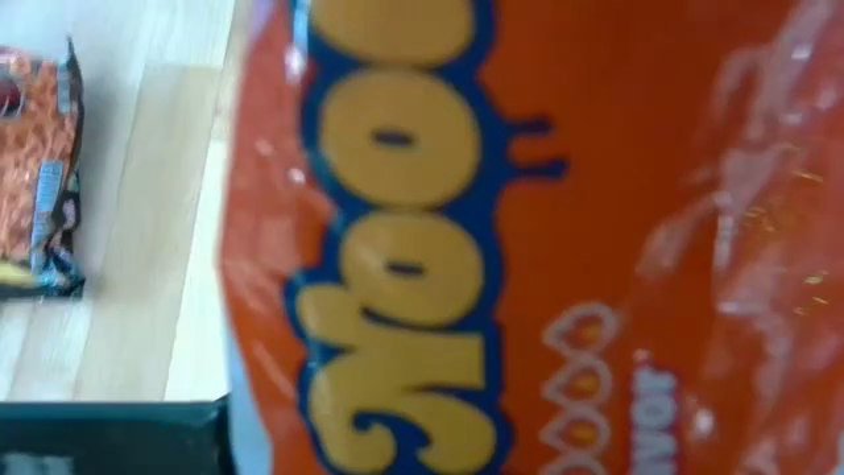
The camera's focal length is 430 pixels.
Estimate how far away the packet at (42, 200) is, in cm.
22.3
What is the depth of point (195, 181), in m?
0.250
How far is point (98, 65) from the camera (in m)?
0.257
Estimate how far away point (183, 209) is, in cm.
24.7
